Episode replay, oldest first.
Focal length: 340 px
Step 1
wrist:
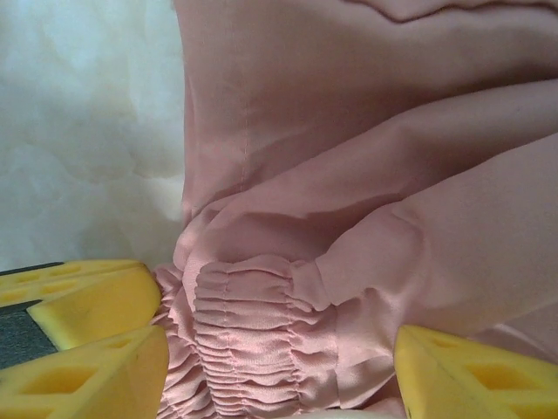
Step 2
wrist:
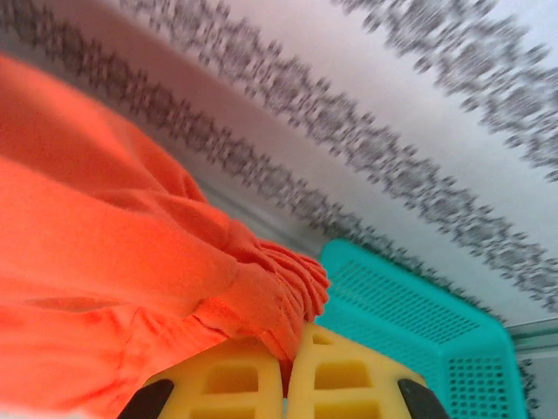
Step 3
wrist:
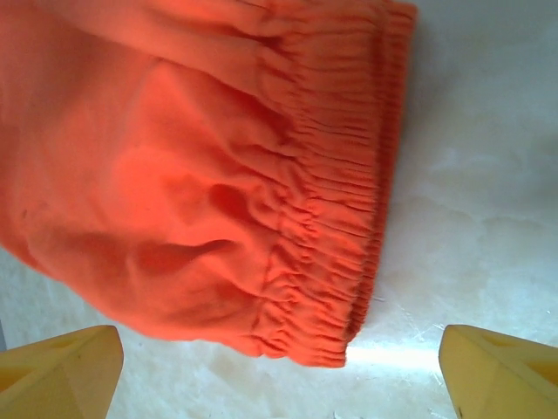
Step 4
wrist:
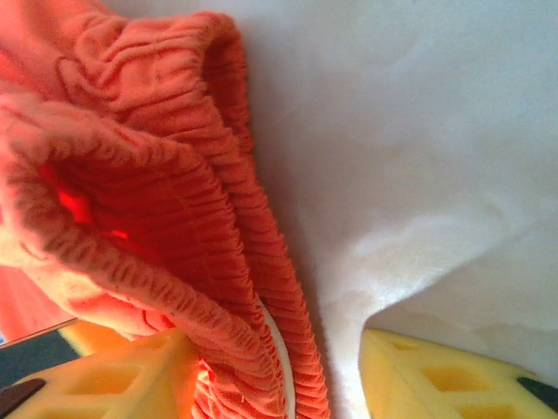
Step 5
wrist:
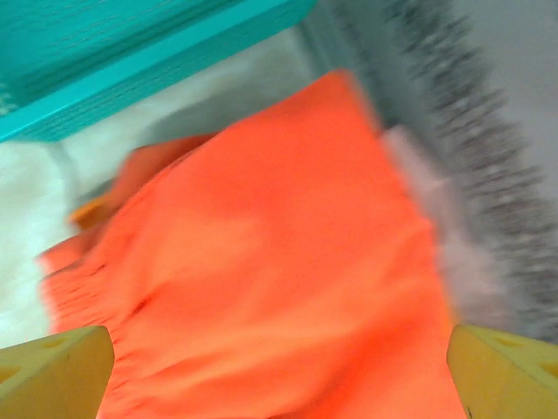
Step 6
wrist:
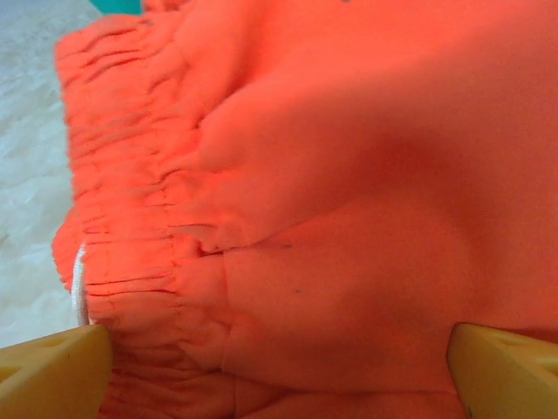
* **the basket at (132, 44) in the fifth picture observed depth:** 13 inches.
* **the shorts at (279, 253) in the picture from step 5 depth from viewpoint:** 8 inches.
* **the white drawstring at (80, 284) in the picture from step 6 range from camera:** 4 inches.
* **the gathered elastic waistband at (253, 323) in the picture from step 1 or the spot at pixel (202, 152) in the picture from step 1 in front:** The gathered elastic waistband at (253, 323) in the picture from step 1.
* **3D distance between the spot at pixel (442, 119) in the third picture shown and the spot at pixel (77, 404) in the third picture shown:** 6 inches.
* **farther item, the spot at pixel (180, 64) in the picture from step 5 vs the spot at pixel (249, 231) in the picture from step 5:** The spot at pixel (180, 64) in the picture from step 5.
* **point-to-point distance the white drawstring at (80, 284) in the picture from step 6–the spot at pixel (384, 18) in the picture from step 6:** 4 inches.
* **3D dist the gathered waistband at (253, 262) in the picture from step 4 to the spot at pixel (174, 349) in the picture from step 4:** 1 inch.
